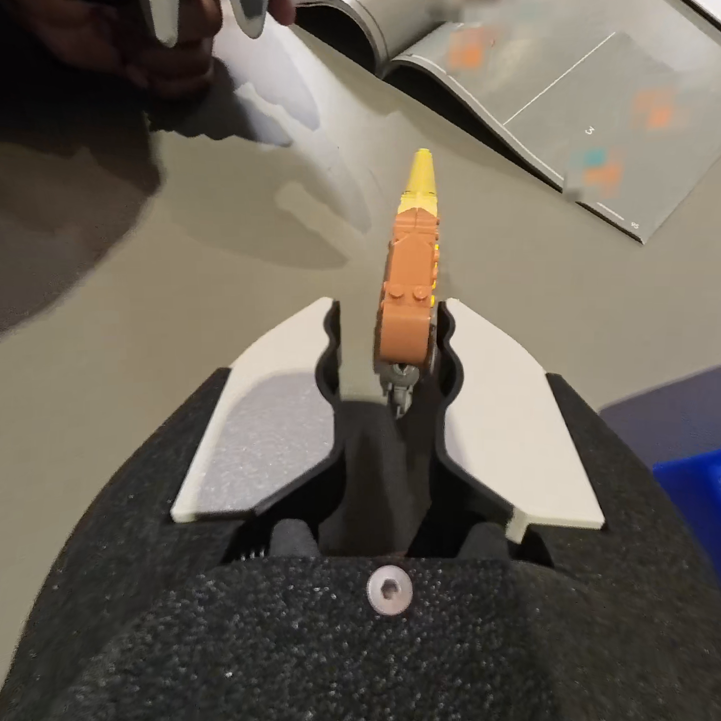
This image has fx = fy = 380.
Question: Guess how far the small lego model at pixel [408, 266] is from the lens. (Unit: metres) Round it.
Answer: 0.13

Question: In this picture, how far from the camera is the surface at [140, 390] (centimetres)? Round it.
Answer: 18

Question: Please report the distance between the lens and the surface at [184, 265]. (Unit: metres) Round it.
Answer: 0.20

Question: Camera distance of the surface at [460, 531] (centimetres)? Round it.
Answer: 15

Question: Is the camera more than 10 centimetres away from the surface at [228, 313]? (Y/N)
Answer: Y.

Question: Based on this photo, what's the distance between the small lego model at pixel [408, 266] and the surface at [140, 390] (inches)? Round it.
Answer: 5

